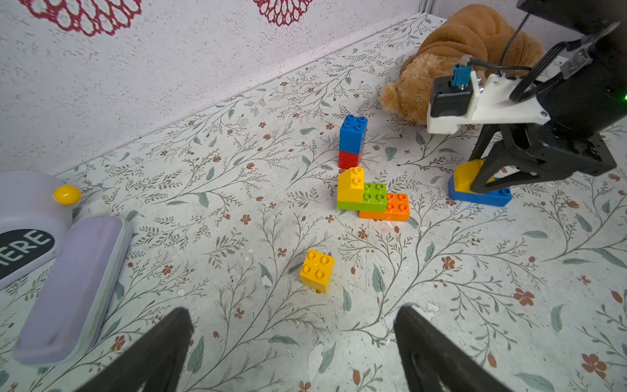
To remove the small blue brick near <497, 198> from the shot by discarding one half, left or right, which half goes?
right
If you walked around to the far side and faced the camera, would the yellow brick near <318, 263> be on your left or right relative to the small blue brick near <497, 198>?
right
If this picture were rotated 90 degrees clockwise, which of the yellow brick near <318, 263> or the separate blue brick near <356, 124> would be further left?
the yellow brick
